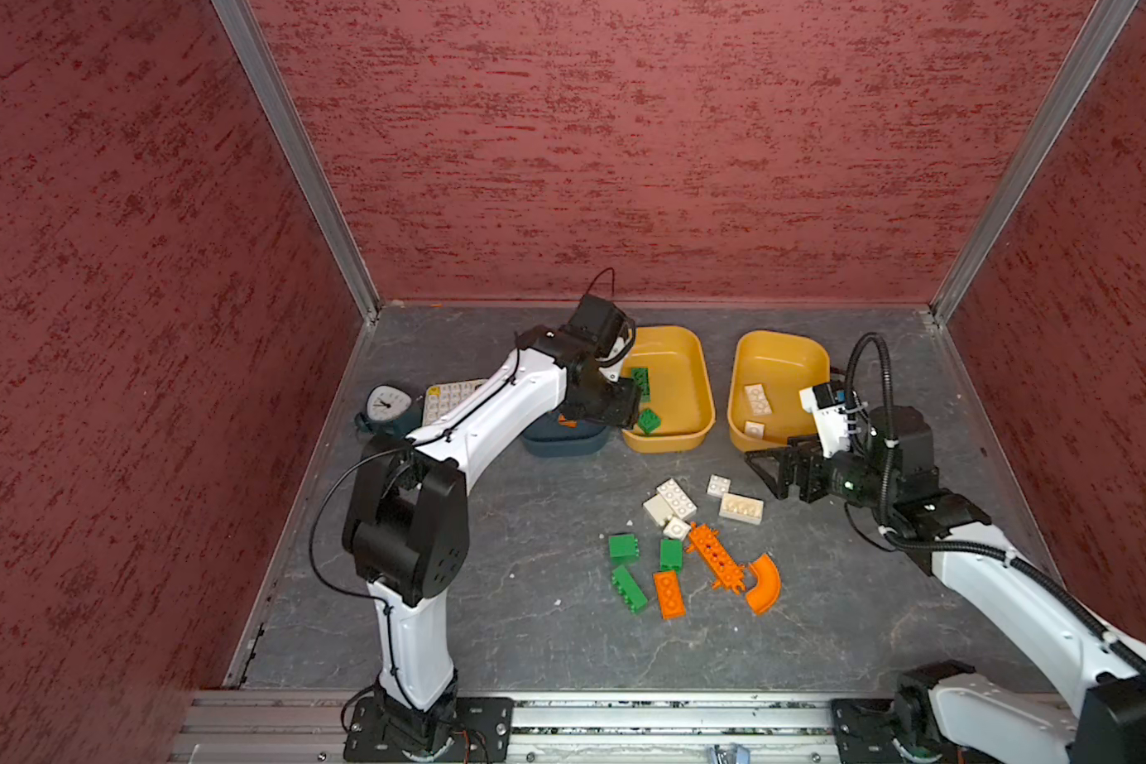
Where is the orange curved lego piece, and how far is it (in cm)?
(763, 598), 85.7 cm
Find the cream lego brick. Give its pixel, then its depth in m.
(760, 402), 1.073 m
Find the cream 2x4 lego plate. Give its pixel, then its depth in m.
(748, 510), 0.946 m
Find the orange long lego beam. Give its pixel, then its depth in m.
(704, 542), 0.900 m
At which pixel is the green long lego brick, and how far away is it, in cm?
(630, 589), 84.9 cm
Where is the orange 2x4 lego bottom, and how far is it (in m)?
(669, 598), 0.856 m
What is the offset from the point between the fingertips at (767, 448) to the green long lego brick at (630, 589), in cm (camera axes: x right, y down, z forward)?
-19.2, 20.2, 1.1
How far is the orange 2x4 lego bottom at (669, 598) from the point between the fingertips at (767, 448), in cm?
25.7
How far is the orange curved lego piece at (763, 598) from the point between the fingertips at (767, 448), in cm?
21.8
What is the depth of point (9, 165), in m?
0.544
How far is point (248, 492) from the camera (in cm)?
88.1
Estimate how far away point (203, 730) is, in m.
0.767
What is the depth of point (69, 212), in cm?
60.0
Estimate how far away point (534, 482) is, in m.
0.984
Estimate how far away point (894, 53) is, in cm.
88.9
